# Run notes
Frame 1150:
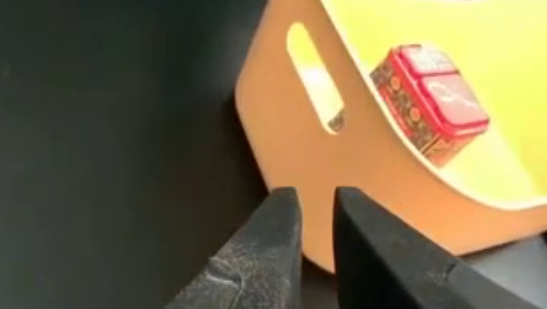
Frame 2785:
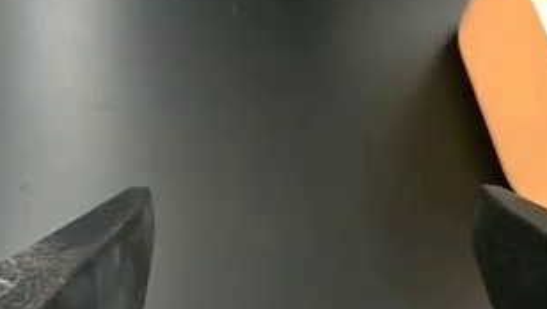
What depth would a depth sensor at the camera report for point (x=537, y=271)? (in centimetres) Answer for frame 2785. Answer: 8.6 centimeters.
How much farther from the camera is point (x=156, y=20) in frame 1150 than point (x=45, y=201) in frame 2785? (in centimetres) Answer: 12.5 centimeters.
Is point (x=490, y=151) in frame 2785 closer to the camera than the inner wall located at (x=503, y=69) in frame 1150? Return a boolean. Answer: True
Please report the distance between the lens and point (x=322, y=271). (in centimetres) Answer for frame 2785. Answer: 25.8 centimeters.
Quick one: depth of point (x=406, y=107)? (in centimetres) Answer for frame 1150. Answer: 32.9 centimeters.
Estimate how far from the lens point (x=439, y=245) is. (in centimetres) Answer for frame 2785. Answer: 27.5 centimeters.
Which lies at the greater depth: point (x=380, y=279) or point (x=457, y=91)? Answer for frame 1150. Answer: Point (x=457, y=91).
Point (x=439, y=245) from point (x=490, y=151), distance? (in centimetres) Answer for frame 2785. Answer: 6.6 centimeters.
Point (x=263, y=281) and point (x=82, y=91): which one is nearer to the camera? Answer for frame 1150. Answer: Point (x=263, y=281).
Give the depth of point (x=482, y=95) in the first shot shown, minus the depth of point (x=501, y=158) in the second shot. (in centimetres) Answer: 19.2 centimeters.
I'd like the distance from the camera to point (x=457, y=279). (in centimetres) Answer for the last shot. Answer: 26.9 centimeters.
